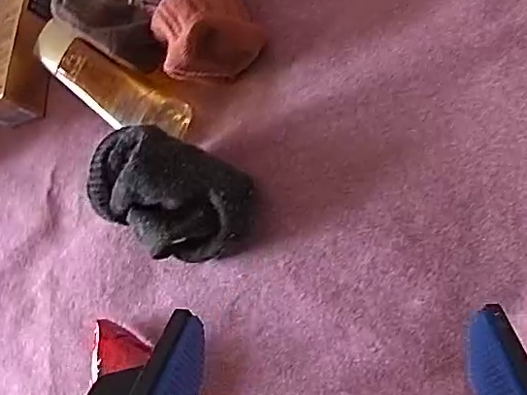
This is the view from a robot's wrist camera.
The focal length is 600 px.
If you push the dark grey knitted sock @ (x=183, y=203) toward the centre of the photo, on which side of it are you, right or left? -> Left
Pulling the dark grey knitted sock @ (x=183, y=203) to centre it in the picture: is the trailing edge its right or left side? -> Left
